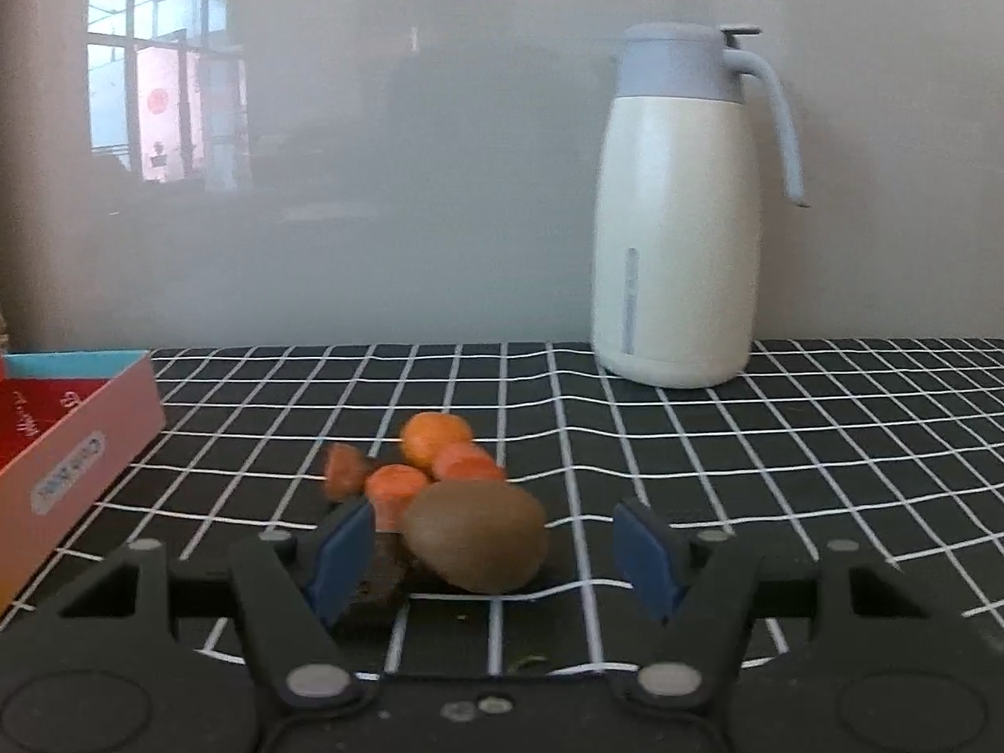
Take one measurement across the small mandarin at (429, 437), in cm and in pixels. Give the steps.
True span ≈ 3.6 cm
Edge pixels: (403, 456), (459, 417)
Span in the image = √((459 − 403)² + (456 − 417)²) = 68 px
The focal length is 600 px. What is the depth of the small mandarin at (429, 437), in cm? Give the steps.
Distance = focal length × true span ÷ span in the image = 600 × 3.6 ÷ 68 = 31.8 cm
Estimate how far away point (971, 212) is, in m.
0.463
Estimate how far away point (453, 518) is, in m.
0.224
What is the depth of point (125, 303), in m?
0.543
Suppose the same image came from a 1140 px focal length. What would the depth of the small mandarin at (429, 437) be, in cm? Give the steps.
Distance = focal length × true span ÷ span in the image = 1140 × 3.6 ÷ 68 = 60.4 cm
